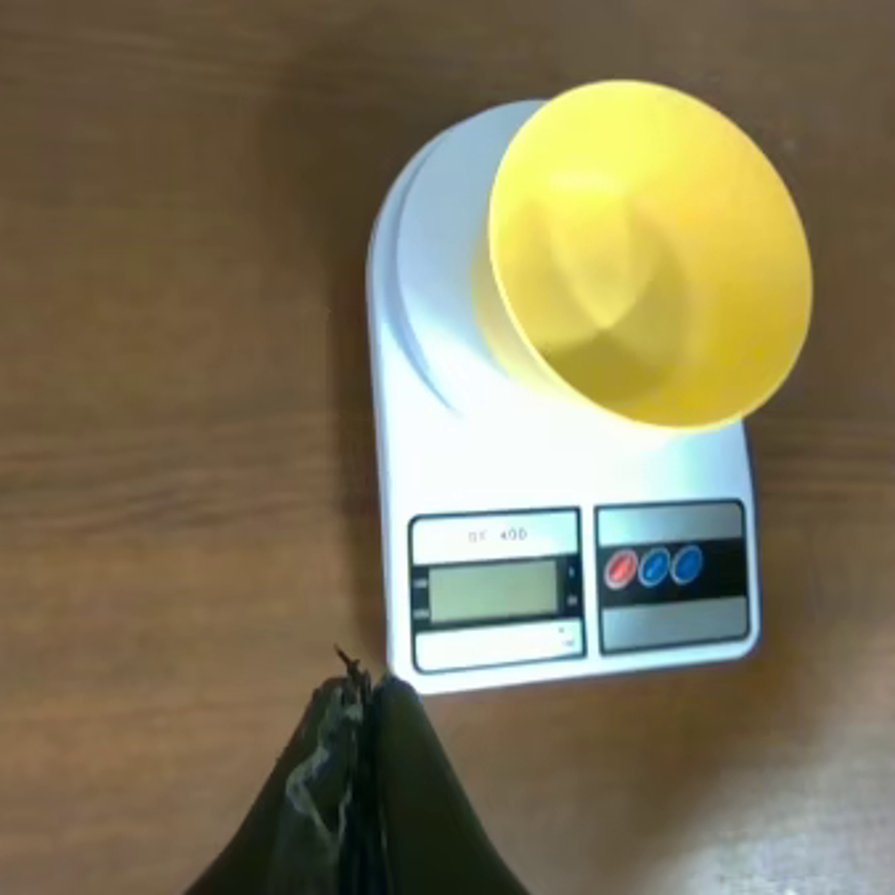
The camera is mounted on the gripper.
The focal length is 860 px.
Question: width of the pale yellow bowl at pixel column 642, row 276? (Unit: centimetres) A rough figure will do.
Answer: 11

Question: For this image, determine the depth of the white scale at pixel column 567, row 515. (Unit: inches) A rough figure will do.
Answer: 13

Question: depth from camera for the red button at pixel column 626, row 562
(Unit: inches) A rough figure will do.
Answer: 13

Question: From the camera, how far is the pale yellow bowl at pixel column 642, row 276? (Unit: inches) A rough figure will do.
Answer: 13

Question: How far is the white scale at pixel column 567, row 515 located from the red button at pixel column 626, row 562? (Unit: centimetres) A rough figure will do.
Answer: 3

